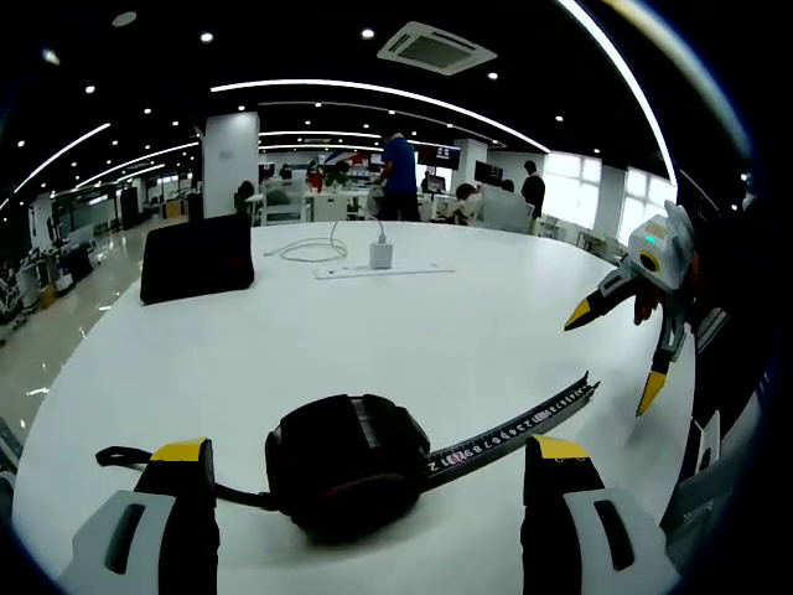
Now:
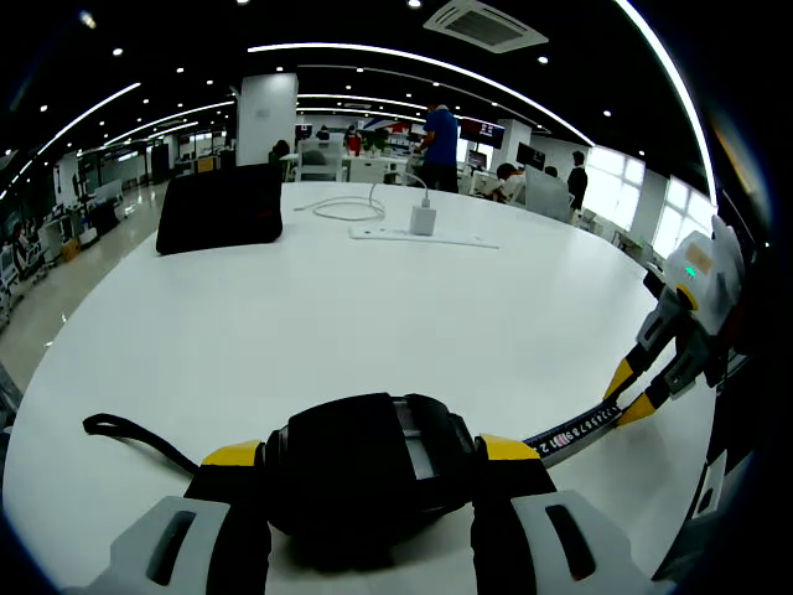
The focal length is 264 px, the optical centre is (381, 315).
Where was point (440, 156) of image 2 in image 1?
[399, 185]
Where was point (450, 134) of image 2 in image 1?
[407, 162]
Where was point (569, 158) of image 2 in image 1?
[522, 169]
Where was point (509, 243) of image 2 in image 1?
[466, 265]
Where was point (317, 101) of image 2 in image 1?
[278, 138]
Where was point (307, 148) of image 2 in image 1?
[271, 188]
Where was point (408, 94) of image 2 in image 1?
[365, 125]
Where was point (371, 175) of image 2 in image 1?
[334, 211]
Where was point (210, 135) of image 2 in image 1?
[176, 178]
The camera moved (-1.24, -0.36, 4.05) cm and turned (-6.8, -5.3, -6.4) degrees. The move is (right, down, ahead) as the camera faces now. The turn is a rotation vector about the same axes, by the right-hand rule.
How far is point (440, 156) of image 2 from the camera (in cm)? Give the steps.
Match in image 1: (399, 185)
Lens distortion: too large to triangulate
Depth ≈ 251.7 cm
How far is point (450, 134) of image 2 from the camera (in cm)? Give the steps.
Match in image 1: (407, 162)
Lens distortion: too large to triangulate
Depth ≈ 236.3 cm
